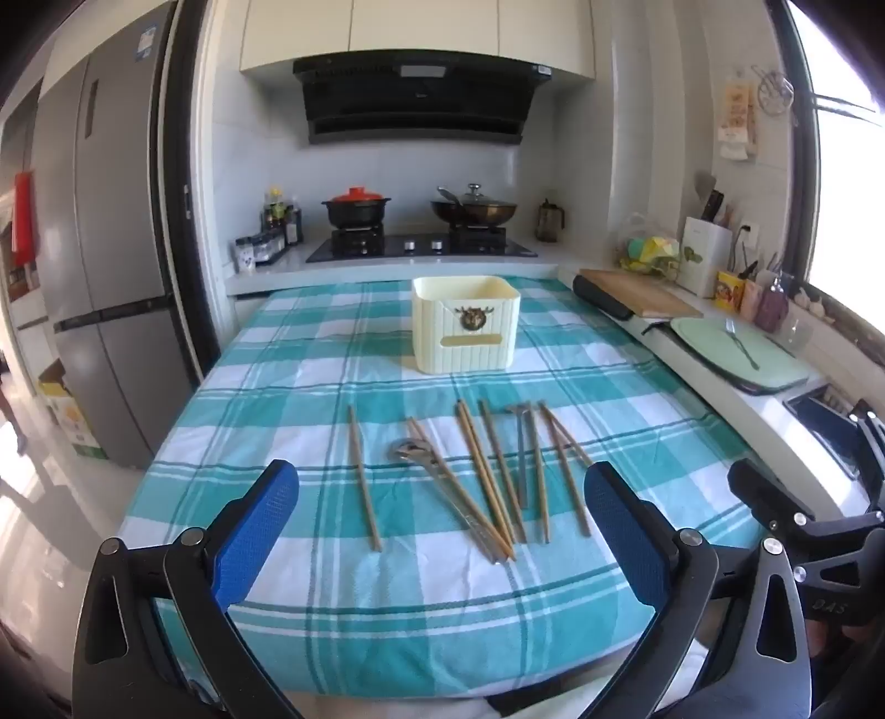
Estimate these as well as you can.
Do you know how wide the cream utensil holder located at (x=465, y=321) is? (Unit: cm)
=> About 16.2 cm, judging by the image.
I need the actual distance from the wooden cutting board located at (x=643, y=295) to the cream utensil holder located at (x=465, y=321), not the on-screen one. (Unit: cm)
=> roughly 51.6 cm
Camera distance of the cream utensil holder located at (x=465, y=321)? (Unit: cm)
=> Somewhere near 50.5 cm.
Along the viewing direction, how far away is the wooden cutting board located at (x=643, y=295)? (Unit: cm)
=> It's 71.7 cm away.
